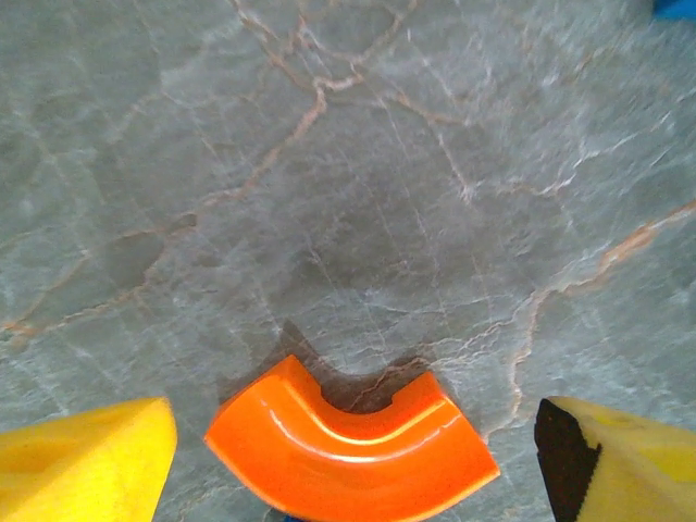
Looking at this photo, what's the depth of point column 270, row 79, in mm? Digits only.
125
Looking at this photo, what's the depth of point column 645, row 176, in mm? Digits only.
131
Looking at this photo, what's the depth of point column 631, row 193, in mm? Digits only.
132
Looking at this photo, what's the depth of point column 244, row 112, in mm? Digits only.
127
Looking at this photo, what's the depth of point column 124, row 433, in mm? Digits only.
79
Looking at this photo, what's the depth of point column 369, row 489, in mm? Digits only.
133
